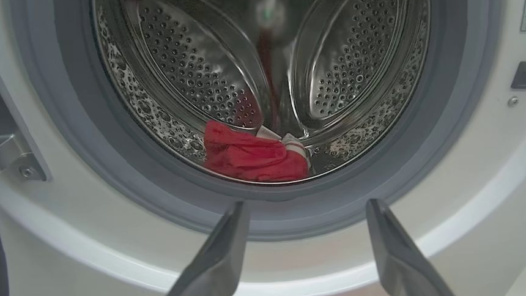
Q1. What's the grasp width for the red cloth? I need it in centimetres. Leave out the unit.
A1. 5.0

